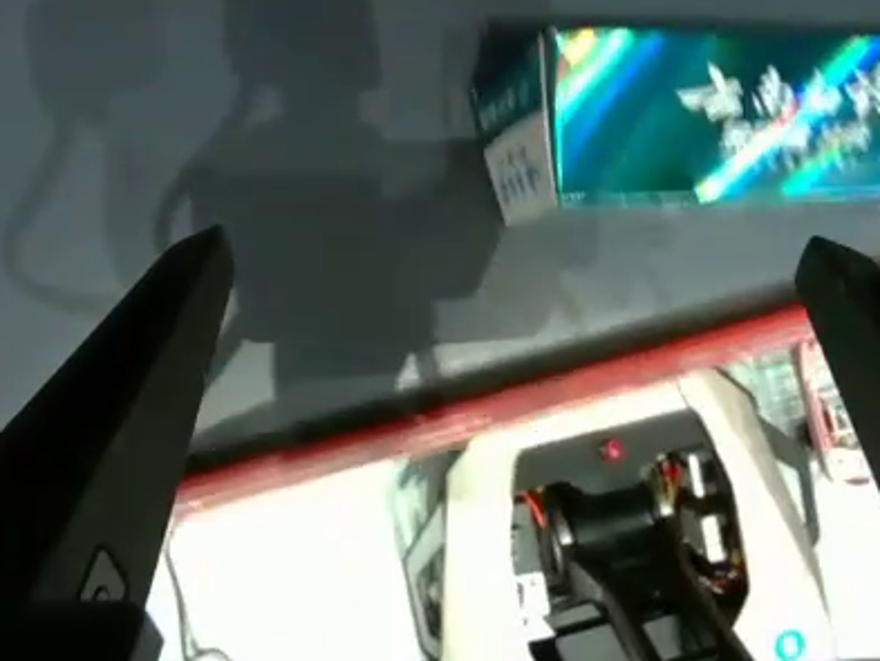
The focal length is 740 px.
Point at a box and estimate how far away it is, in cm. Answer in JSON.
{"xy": [632, 115], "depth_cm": 16.4}
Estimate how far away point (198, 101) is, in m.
0.195
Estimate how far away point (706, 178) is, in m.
0.164
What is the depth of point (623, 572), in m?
1.043
